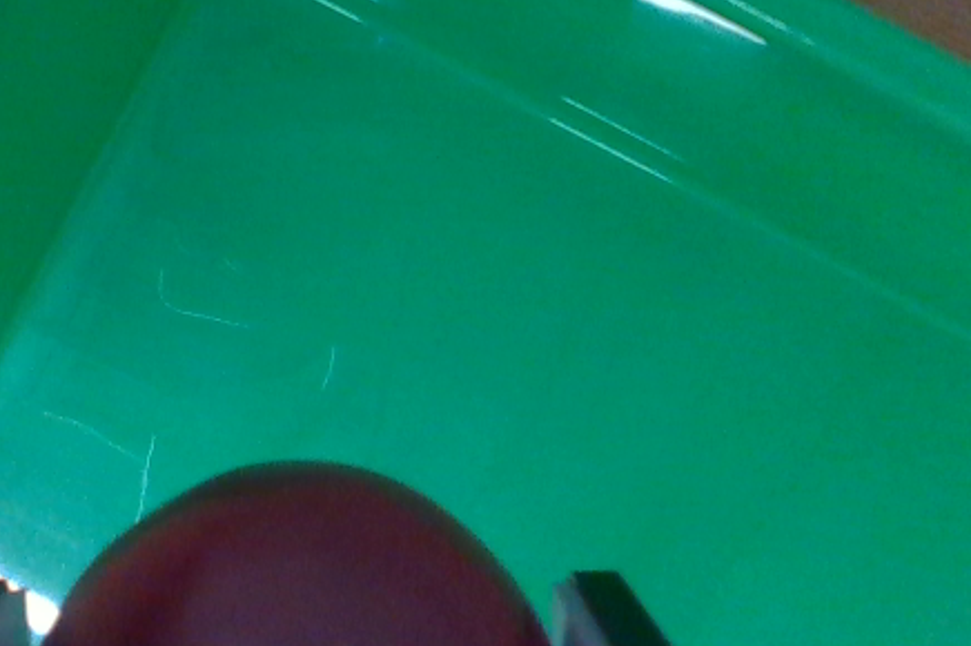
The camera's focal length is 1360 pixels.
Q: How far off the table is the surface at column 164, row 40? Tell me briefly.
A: The surface at column 164, row 40 is 0.0 cm above the table.
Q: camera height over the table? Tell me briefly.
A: The camera is 35.8 cm above the table.
